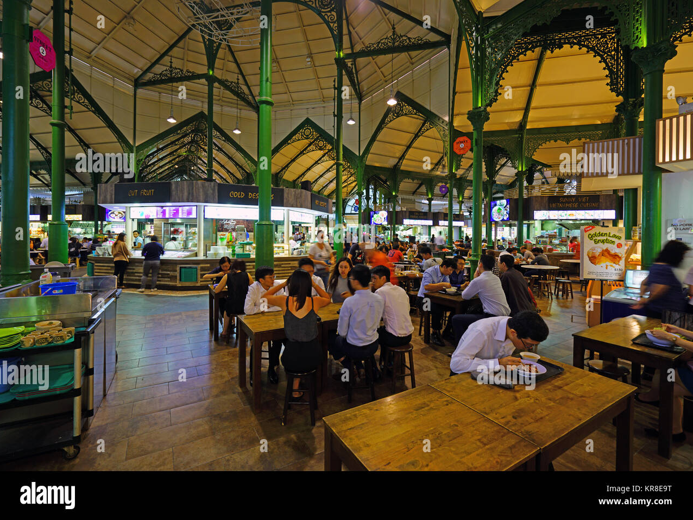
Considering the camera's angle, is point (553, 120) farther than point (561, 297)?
Yes

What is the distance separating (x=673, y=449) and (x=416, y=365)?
96.8 inches

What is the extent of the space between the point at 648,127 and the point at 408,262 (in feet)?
19.8

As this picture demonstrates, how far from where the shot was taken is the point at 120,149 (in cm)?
1671

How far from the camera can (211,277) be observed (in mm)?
5914

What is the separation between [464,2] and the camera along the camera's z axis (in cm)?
735

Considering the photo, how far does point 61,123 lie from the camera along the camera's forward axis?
560cm

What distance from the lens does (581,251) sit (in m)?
5.60

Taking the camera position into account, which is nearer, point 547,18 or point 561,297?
point 547,18

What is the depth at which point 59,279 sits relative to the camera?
13.1 feet

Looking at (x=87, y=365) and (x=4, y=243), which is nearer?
(x=87, y=365)

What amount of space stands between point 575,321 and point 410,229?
23.1 meters

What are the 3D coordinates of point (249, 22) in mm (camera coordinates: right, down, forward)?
(-3566, -8687, 11422)

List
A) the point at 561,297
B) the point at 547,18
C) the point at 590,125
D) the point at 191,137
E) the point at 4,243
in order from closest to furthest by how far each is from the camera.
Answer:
the point at 4,243
the point at 547,18
the point at 561,297
the point at 590,125
the point at 191,137

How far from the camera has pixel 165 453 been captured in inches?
96.7

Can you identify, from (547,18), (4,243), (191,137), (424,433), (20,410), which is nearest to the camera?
(424,433)

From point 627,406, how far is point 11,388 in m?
4.34

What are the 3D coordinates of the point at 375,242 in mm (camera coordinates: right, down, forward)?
(1686, -1026, 18018)

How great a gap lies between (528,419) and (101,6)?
16647mm

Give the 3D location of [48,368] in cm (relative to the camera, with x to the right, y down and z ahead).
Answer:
(-238, 87, 248)

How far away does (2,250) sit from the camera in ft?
12.0

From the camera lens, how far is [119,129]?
14.9 m

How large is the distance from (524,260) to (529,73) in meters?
6.56
